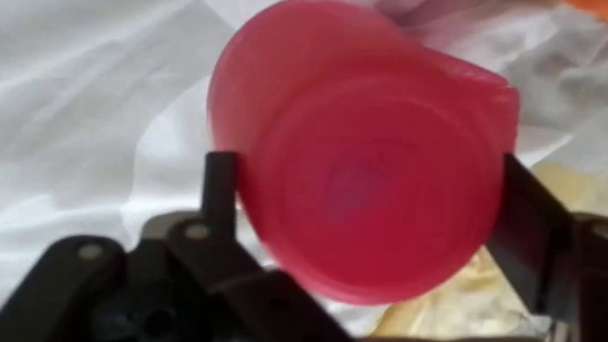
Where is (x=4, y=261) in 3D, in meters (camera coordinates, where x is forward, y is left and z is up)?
(0.355, 0.165, -0.050)

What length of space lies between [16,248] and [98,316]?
0.897 ft

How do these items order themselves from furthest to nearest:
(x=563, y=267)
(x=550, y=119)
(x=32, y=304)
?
(x=550, y=119), (x=563, y=267), (x=32, y=304)

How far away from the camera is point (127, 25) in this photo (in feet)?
0.920

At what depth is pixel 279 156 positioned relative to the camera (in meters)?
0.145

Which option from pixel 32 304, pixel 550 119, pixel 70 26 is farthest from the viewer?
pixel 550 119

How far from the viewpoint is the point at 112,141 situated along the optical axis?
325 millimetres

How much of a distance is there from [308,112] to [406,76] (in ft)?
0.073

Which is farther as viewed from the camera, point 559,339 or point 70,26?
point 70,26

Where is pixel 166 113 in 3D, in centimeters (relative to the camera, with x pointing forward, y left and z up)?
(33.3, 7.0, 2.9)

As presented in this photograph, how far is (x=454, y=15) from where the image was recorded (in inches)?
15.31

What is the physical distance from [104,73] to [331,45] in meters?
0.176

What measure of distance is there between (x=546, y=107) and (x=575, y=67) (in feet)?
0.113

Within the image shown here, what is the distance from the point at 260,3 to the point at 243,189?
18.6 cm

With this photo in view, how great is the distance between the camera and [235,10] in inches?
12.28

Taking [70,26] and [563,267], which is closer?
[563,267]

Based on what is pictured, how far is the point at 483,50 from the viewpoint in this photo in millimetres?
428

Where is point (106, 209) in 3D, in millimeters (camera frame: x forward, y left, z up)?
(351, 106, -21)

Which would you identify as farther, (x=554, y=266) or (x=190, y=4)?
(x=190, y=4)

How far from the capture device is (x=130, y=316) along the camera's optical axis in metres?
0.114

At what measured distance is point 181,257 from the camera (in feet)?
0.375

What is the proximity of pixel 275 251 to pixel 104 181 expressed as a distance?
21.0 cm

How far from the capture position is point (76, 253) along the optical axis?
0.111 meters
